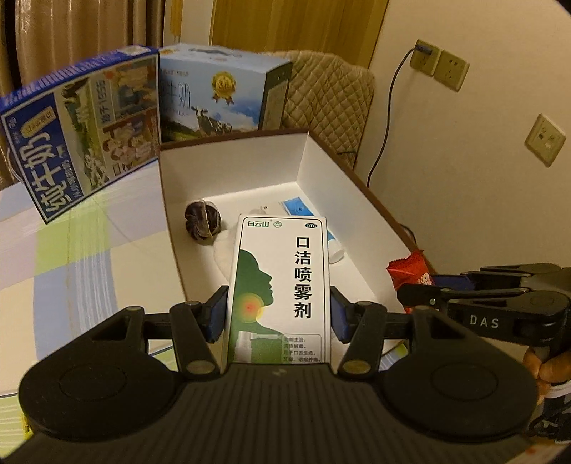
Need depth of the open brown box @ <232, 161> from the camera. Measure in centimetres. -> 40.5
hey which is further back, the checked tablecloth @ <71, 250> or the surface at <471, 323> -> checked tablecloth @ <71, 250>
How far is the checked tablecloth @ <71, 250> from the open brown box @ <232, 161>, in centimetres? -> 29.8
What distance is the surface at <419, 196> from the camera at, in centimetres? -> 72.4
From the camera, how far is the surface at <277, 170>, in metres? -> 0.464
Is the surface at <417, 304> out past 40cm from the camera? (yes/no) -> no
